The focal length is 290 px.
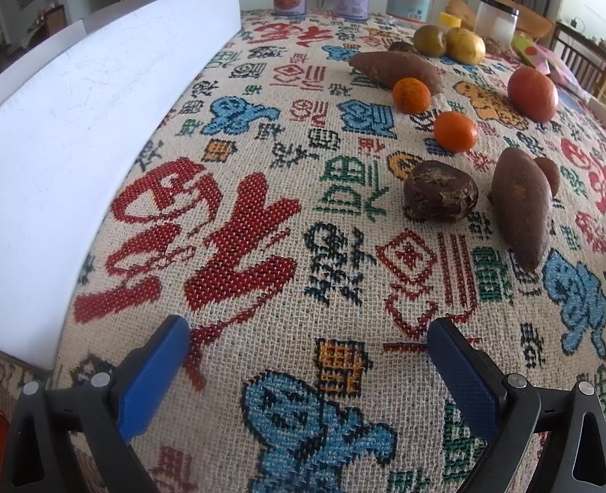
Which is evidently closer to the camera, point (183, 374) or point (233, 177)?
point (183, 374)

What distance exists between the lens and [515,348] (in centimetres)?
10.2

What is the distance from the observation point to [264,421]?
0.306 ft

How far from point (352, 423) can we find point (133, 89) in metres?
0.22

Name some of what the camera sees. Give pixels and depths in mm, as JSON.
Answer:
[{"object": "dark wrinkled fruit", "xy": [440, 190], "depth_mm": 121}, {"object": "tablecloth", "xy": [263, 160], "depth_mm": 168}]

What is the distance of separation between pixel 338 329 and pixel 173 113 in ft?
0.69

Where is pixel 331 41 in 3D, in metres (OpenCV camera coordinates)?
(0.037, -0.263, 0.302)

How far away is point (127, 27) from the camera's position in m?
0.12

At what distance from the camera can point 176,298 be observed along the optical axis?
0.12 meters

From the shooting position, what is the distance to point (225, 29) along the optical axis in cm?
28.4

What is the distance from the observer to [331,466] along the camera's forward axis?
83mm

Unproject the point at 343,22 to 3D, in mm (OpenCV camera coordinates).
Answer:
(66, -366, 365)

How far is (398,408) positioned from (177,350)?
8.7 centimetres

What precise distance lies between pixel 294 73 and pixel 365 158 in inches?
5.49

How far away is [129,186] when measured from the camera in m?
0.16

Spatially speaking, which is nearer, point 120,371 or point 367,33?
point 120,371

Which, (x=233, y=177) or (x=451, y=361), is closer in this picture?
(x=451, y=361)

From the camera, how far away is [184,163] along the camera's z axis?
16.7 cm
